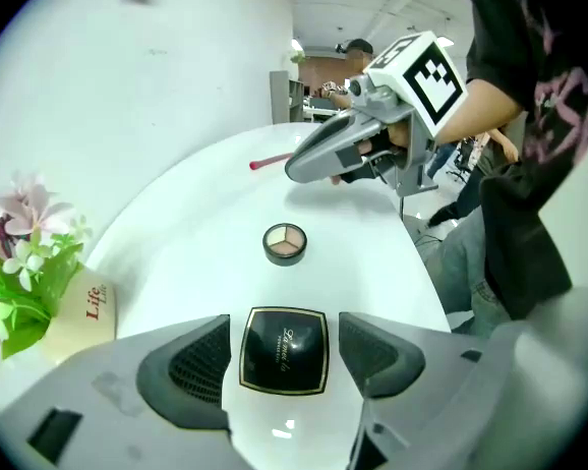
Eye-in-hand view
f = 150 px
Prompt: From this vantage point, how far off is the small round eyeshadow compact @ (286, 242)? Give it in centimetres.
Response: 16.5 cm

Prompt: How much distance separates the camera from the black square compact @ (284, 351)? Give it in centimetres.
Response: 9.6 cm

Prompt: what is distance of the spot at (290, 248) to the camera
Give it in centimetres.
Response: 16.0 cm

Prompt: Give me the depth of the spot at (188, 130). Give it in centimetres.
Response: 36.0 cm

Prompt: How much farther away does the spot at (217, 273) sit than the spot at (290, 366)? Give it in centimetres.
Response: 6.6 cm

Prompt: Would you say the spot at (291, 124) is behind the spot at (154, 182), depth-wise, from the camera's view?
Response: Yes

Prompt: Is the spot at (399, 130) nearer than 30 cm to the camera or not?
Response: Yes

